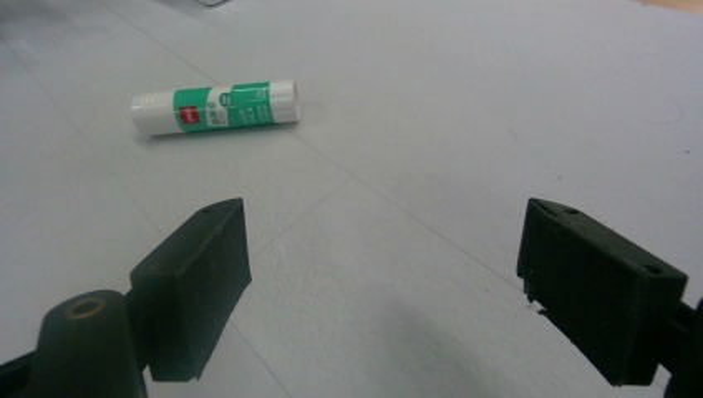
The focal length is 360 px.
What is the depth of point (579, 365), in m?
0.133
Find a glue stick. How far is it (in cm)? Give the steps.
Pixel: (252, 103)
Opposite edges: (133, 116), (295, 100)
Size in pixels = √((295 − 133)² + (116 − 100)²) = 163 px
Physical size ≈ 9.6 cm
Depth = focal length × physical size ÷ size in pixels = 360 × 9.6 ÷ 163 = 21.2 cm
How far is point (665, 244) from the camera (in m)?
0.162
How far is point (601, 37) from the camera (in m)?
0.273
